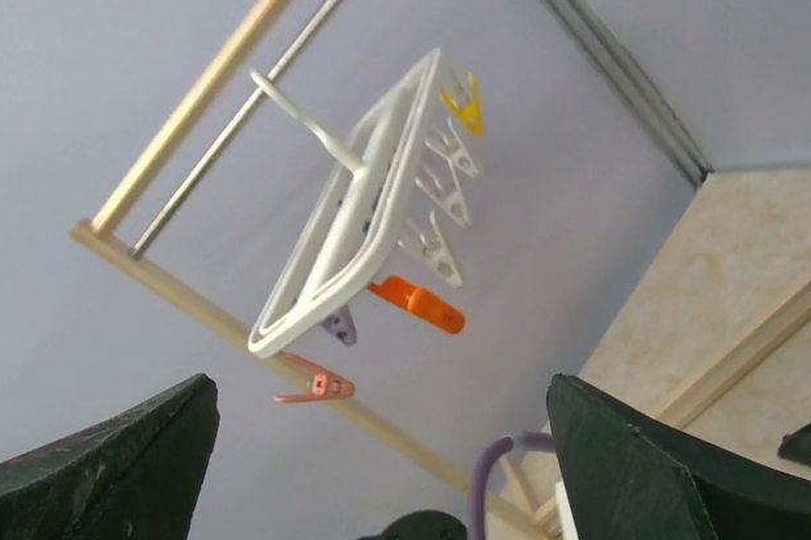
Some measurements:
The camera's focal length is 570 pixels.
> Is the wooden rack @ (x=180, y=121) at a distance of less than 10 cm from the tips of the gripper fingers? Yes or no?
No.
> how far is the orange clip @ (x=417, y=304) off the gripper centerline, left or right (cm)?
Right 1.4 cm.
> If the gripper moves 6 cm in the direction it points, is it still short of the orange clip @ (x=417, y=304), or not? Yes or no?
Yes.
